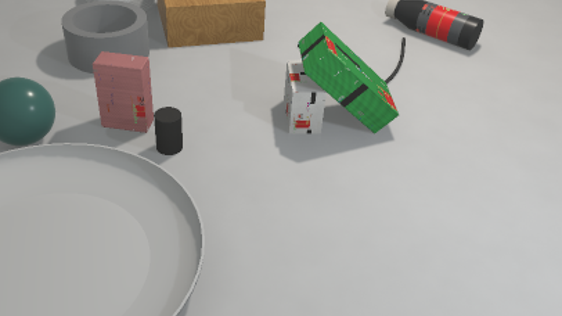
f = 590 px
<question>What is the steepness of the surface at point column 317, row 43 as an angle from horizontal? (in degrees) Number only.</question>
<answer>48</answer>
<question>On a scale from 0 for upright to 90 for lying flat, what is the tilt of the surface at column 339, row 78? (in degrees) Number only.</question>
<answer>0</answer>
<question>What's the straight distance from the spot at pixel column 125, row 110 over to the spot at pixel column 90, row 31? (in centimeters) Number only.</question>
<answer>20</answer>
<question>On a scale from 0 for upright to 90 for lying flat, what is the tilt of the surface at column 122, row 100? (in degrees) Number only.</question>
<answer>0</answer>
